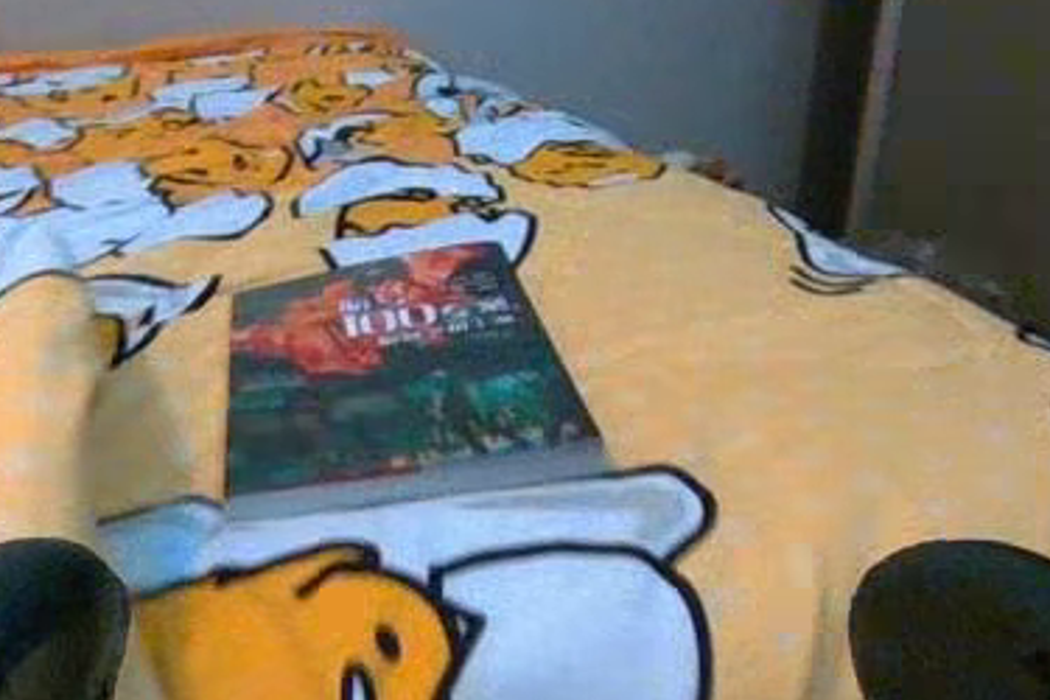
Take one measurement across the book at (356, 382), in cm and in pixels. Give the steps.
Actual size ≈ 13.9 cm
Opposite edges: (231, 399), (559, 356)
Size in pixels = sqrt((559 - 231)^2 + (399 - 356)^2) = 331 px
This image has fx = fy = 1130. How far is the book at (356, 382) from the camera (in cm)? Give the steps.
Depth = focal length * actual size / size in pixels = 1130 * 13.9 / 331 = 47.5 cm
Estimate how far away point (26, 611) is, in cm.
8.5
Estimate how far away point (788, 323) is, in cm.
52.0
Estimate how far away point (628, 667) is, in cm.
36.0
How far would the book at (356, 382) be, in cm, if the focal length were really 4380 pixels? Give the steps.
Depth = focal length * actual size / size in pixels = 4380 * 13.9 / 331 = 183.9 cm
